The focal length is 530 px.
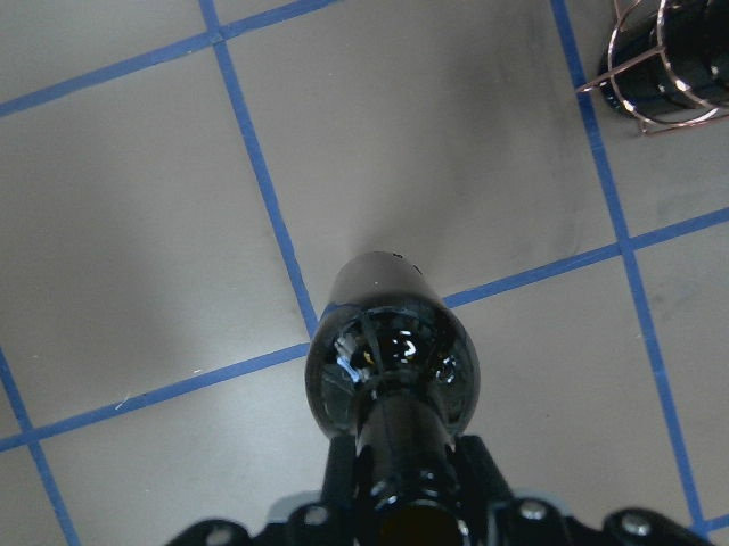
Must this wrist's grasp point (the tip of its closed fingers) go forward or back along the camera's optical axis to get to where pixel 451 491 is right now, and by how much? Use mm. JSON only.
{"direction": "back", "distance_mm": 39}

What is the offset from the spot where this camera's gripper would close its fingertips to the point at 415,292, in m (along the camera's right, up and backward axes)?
(0.007, 0.051, -0.054)

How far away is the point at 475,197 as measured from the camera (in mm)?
394

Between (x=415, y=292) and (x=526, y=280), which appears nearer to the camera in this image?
(x=415, y=292)

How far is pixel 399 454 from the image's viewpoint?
132 millimetres

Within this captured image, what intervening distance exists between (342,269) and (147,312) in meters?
0.154

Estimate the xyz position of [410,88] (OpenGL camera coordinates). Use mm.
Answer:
(29, 133, -385)

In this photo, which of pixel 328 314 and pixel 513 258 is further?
pixel 513 258

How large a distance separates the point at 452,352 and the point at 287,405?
245mm

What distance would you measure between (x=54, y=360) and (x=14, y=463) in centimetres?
9.3

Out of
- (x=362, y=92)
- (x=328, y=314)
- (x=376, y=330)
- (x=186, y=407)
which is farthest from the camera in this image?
(x=186, y=407)

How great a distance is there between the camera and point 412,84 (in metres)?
0.385

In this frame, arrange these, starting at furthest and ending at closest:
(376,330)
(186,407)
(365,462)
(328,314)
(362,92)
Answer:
(186,407) > (362,92) > (328,314) > (376,330) > (365,462)

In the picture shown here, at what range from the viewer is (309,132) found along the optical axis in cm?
38.8

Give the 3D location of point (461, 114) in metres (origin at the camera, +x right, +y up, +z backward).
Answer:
(0.067, 0.114, -0.387)

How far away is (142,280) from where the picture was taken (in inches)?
15.76

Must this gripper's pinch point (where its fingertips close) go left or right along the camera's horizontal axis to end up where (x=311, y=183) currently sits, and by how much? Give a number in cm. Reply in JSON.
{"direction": "left", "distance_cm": 5.5}

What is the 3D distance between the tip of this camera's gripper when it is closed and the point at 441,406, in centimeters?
2.9

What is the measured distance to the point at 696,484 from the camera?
0.418 metres

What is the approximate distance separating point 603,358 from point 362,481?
0.332 m

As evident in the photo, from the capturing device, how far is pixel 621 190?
0.393m

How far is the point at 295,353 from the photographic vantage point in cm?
40.6

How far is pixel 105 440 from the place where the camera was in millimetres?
414

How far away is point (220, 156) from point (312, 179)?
0.070m

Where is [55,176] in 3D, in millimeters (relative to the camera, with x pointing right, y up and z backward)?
(-236, 69, -392)

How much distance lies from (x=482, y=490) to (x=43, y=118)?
1.347ft

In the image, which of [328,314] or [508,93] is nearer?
[328,314]
